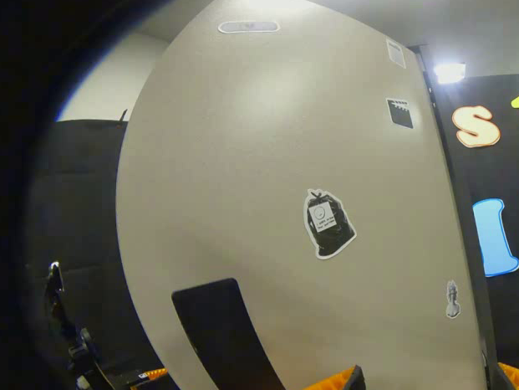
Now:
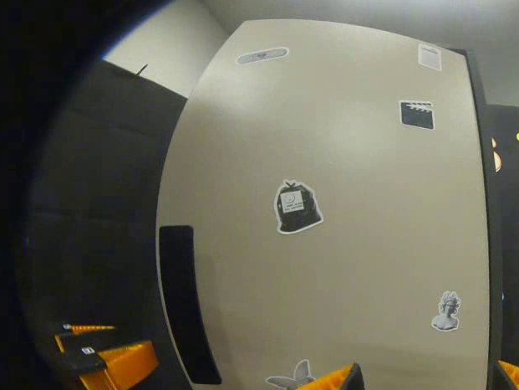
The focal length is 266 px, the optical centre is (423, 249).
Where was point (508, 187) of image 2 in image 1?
[510, 155]
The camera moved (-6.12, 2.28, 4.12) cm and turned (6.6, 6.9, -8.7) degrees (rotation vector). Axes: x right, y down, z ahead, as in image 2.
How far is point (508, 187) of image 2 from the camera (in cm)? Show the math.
Same point in image 1: (510, 155)
Lens distortion: too large to triangulate
Depth by eye ≈ 100.8 cm
